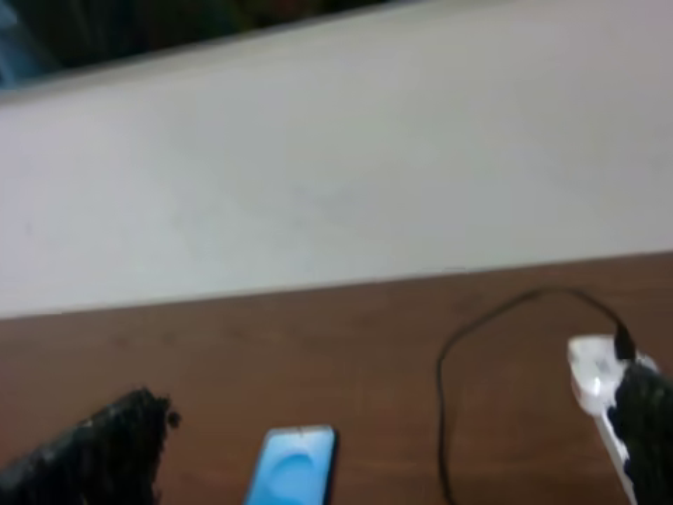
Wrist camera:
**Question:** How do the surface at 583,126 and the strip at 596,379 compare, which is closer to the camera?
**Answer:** the strip at 596,379

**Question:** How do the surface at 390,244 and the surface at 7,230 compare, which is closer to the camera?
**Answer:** the surface at 390,244

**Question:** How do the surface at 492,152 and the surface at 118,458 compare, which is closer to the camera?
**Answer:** the surface at 118,458

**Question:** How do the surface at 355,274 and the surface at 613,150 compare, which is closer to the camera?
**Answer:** the surface at 613,150

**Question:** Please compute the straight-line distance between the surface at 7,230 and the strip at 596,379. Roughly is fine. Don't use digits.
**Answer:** eighty-nine centimetres

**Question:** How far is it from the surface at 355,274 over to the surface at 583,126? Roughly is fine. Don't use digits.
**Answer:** thirty-eight centimetres

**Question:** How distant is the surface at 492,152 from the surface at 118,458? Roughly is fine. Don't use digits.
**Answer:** fifty-nine centimetres

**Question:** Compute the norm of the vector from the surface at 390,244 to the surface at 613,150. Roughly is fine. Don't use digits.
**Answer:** thirty-two centimetres

